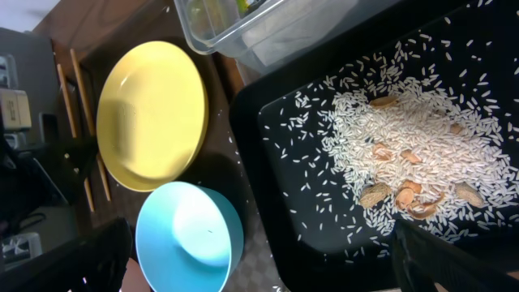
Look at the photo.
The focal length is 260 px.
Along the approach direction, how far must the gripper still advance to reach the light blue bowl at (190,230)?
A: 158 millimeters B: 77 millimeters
A

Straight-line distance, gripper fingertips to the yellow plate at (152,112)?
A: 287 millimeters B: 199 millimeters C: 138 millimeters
A

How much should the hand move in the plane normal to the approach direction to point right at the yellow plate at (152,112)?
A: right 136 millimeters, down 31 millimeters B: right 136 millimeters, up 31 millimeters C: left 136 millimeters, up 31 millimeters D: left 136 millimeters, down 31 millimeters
D

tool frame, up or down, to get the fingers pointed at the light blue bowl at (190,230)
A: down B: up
A

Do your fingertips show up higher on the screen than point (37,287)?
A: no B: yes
B

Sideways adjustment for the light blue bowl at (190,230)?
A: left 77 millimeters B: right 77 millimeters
A

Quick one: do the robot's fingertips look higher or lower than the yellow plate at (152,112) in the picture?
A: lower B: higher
A

